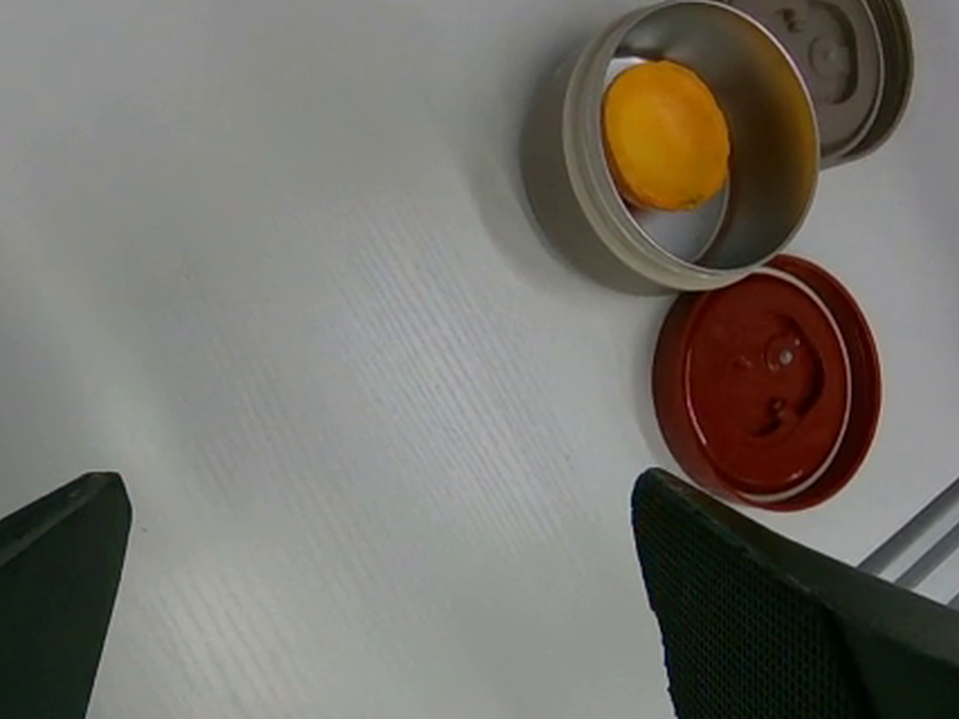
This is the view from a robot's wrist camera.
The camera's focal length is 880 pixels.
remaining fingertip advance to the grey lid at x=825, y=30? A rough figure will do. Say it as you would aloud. three hundred thirty millimetres
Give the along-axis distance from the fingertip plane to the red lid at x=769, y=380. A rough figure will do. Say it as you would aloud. one hundred eighty-one millimetres
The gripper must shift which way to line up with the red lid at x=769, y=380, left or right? right
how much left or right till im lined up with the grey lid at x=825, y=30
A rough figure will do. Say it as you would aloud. right two hundred twenty-two millimetres
